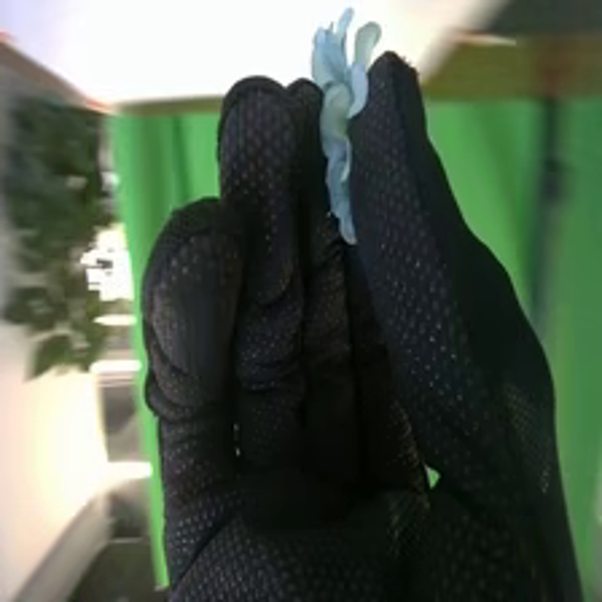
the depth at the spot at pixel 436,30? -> about 200 millimeters
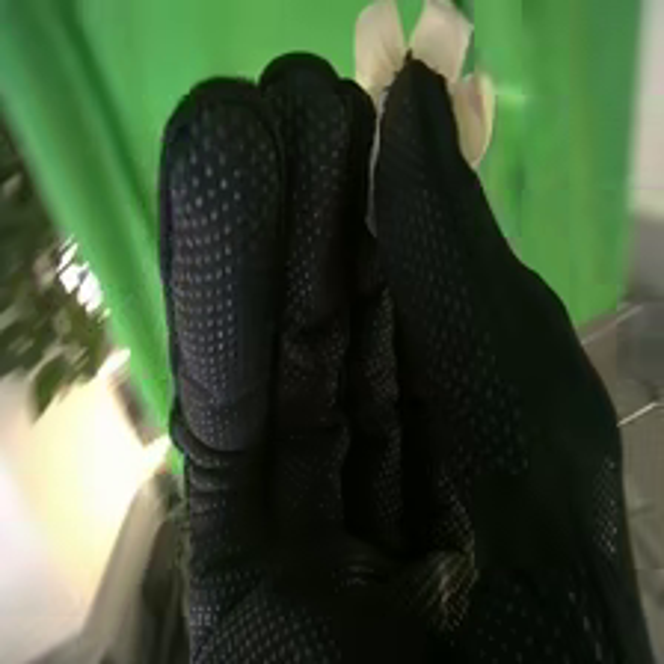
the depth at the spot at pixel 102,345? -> about 2211 millimeters
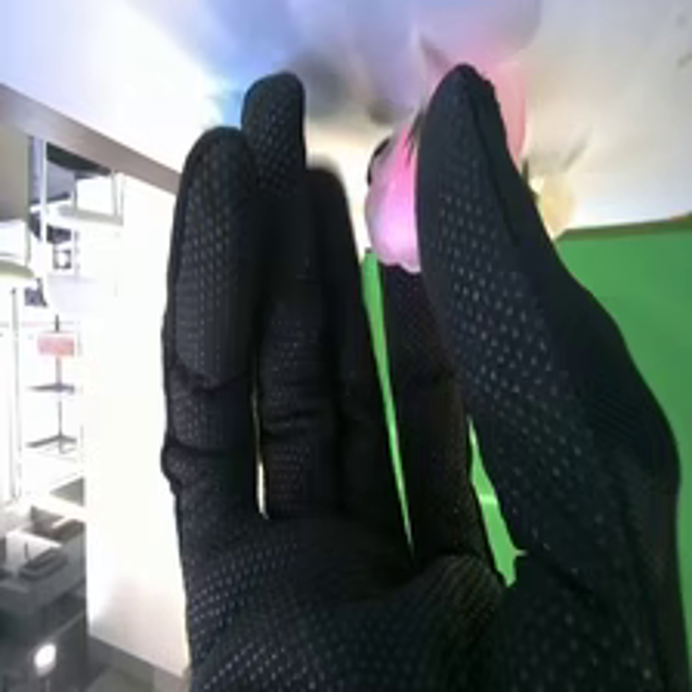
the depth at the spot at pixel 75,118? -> about 138 millimeters
